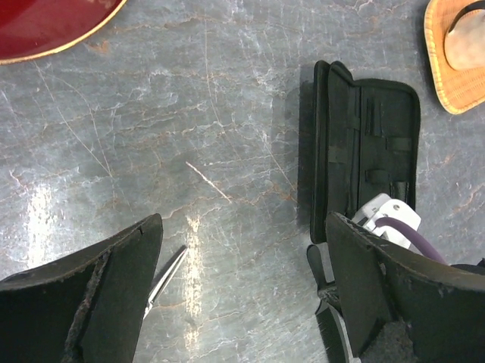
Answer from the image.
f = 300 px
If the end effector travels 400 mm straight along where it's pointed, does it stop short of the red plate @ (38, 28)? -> No.
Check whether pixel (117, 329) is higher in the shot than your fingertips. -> No.
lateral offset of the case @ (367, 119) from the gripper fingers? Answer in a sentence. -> To be in line with the case @ (367, 119), the fingertips should slide 175 mm to the right.
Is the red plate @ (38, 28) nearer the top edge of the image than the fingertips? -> Yes.
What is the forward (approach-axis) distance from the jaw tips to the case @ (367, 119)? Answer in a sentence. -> Only counting the approach direction, the case @ (367, 119) is forward of the fingertip plane by 257 mm.
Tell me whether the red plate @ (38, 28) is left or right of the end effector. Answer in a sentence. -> Horizontally, the red plate @ (38, 28) is offset from the gripper to the left.
